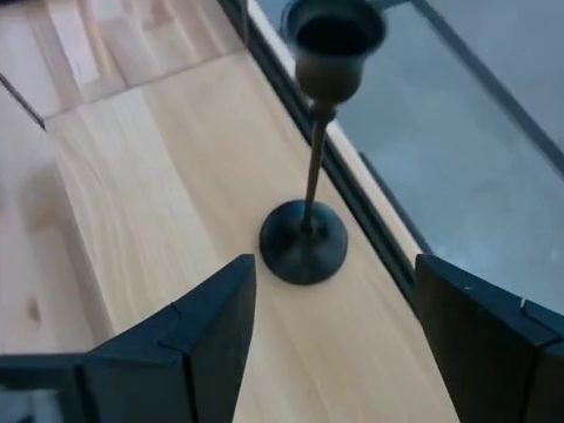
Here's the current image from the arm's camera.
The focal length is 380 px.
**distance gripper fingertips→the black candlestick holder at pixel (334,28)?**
79 millimeters

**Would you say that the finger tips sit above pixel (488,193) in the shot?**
no

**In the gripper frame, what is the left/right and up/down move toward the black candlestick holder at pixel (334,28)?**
left by 2 millimeters and up by 68 millimeters

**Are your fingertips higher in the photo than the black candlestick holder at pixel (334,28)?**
no

